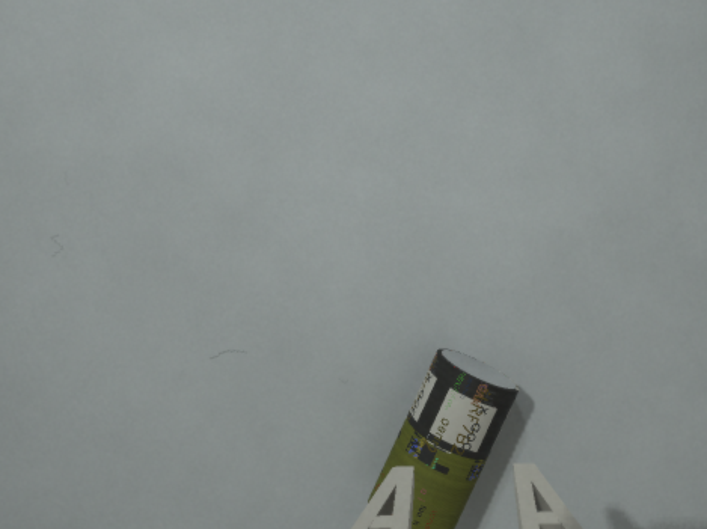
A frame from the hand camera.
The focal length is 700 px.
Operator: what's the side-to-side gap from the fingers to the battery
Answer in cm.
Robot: 0.3 to the left
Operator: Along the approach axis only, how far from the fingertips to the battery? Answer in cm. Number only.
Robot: 8.2
